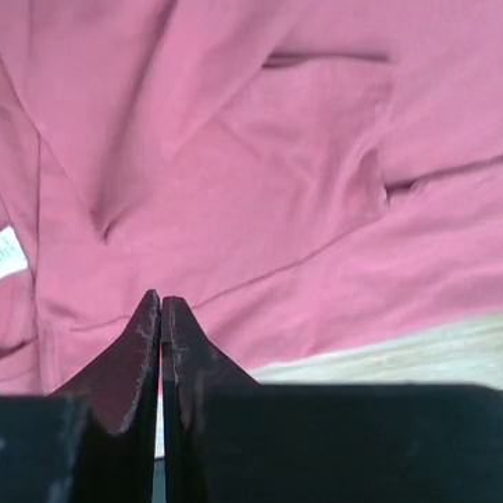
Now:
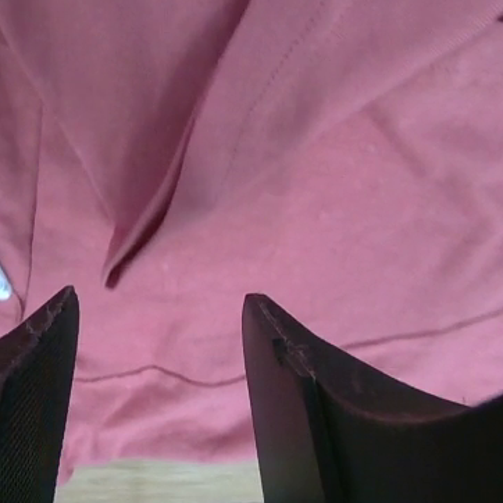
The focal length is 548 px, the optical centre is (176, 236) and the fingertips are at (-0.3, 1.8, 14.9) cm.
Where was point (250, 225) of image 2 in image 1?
[168, 202]
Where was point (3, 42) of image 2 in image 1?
[19, 108]
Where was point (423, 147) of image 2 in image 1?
[252, 140]
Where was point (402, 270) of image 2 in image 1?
[265, 221]
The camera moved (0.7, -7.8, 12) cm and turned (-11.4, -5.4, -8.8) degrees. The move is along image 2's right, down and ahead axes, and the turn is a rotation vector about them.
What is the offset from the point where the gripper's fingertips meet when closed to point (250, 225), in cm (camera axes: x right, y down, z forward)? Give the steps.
Same point in image 1: (168, 202)
Lens distortion: small
Without the rotation = (168, 202) rotated by (11.4, 5.4, 8.8) degrees = (234, 93)
Parallax in y = 93 - 225 = -132 px
Pixels from centre = 93 - 236 = -143 px
Depth = (focal length * move down - pixels from centre * move ahead) / parallax = (548 * (-7.8) - (-143) * 12) / (-132) = (-4274.4 - (-1716)) / (-132) = -2558.4 / (-132) = 19.4 cm
Right of the camera = (x - centre x) * depth / focal length = (250 - 176) * 19.4 / 548 = 2.6 cm
Down from the camera = (y - centre y) * depth / focal length = (225 - 236) * 19.4 / 548 = -0.4 cm
From the fingertips = (right, down, depth) - fingertips = (2.6, -0.4, 19.4) - (-0.3, 1.8, 14.9) = (2.9, -2.2, 4.5) cm
Is that point where the fingertips would close? no
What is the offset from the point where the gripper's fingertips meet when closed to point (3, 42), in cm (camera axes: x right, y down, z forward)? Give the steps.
Same point in image 1: (19, 108)
Lens distortion: small
Without the rotation = (19, 108) rotated by (11.4, 5.4, 8.8) degrees = (95, -30)
Parallax in x = 95 - 3 = 92 px
Pixels from centre = 95 - 176 = -81 px
Depth = (focal length * move right - pixels from centre * move ahead) / parallax = (548 * 0.7 - (-81) * 12) / 92 = (383.6 - (-972)) / 92 = 1355.6 / 92 = 14.7 cm
Right of the camera = (x - centre x) * depth / focal length = (3 - 176) * 14.7 / 548 = -4.6 cm
Down from the camera = (y - centre y) * depth / focal length = (42 - 236) * 14.7 / 548 = -5.2 cm
From the fingertips = (right, down, depth) - fingertips = (-4.6, -5.2, 14.7) - (-0.3, 1.8, 14.9) = (-4.3, -7.0, -0.2) cm
Is that point where the fingertips would close? no
